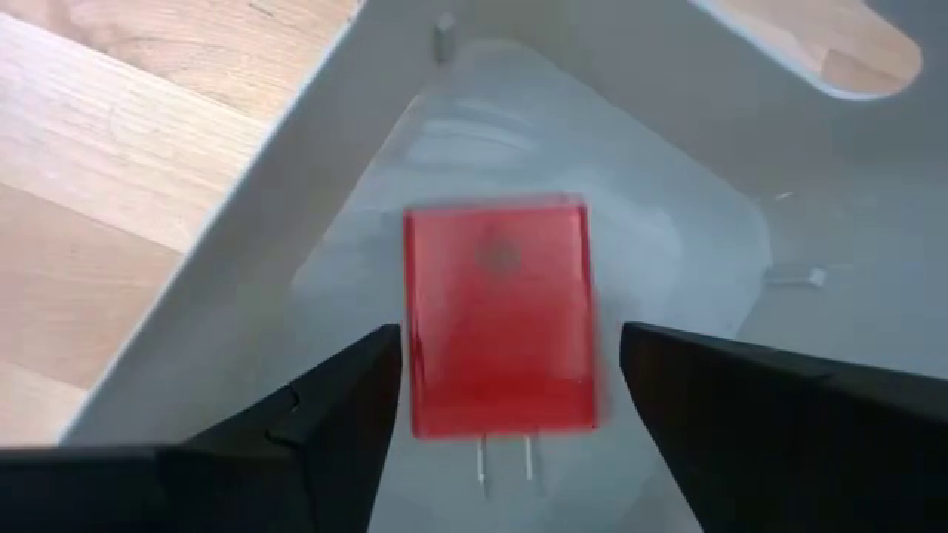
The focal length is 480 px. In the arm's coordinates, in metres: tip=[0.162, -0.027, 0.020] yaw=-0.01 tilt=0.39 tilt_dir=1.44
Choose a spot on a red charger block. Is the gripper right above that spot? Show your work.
Red charger block: pixel (498, 279)
Going straight down, the gripper lands at: (515, 342)
Gap right in the picture: about -0.004 m
Gap up in the picture: about 0.015 m
Picture right, in the arm's axes = (cos(yaw), sin(yaw)) = (cos(-0.01), sin(-0.01)) = (1.000, -0.010)
Picture up, in the arm's axes = (-sin(yaw), cos(yaw)) = (0.010, 1.000)
Move = gap right * picture right + gap up * picture up = -0.004 * (1.000, -0.010) + 0.015 * (0.010, 1.000) = (-0.004, 0.015) m
New position = tip + move = (0.162, -0.027) + (-0.004, 0.015) = (0.158, -0.012) m
Length of the move = sqrt((-0.004)^2 + 0.015^2) = 0.016 m
Lined up (within 0.02 m)? 0.016 < 0.02, so yes
